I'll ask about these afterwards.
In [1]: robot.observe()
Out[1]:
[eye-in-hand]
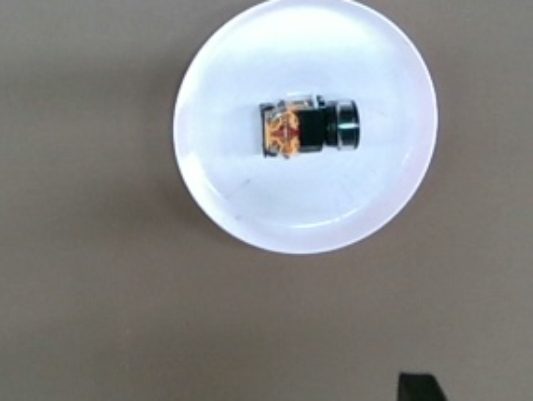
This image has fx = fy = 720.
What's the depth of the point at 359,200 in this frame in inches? 21.4 in.
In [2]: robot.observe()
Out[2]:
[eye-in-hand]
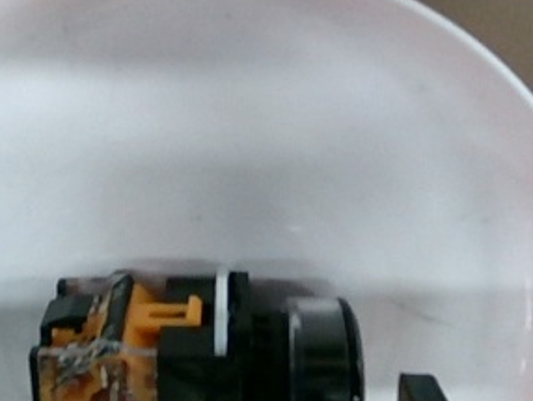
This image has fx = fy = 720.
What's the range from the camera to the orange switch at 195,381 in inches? 5.8 in.
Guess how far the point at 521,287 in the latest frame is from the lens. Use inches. 6.9 in.
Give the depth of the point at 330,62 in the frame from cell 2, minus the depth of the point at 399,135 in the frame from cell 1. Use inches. -14.9 in.
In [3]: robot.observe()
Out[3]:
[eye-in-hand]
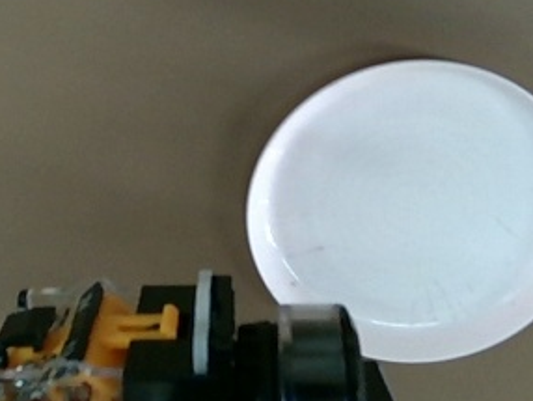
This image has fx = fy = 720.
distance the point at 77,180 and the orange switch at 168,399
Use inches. 12.6 in.
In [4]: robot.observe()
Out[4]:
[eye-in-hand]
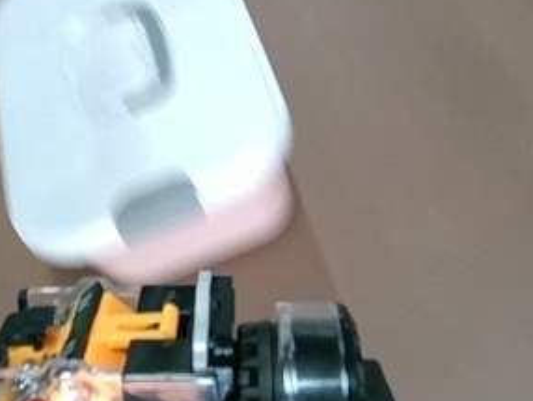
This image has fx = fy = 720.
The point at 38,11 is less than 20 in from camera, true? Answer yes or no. No.
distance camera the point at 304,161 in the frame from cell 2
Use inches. 6.3 in.
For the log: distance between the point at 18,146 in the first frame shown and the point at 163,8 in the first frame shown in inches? 5.6 in.
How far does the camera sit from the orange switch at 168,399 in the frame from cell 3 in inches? 4.9 in.
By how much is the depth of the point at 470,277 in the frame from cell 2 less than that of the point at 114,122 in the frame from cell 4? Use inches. 15.8 in.
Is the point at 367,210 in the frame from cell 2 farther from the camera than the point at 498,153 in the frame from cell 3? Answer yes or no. No.
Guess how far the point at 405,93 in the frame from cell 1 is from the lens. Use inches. 20.3 in.
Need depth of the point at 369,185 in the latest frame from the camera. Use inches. 27.0 in.
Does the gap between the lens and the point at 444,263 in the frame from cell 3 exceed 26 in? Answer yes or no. No.
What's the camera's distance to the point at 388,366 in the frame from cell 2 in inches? 7.4 in.
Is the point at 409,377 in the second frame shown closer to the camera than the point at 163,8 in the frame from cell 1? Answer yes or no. Yes.
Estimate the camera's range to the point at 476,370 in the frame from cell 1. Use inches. 23.7 in.
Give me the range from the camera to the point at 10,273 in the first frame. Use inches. 20.9 in.
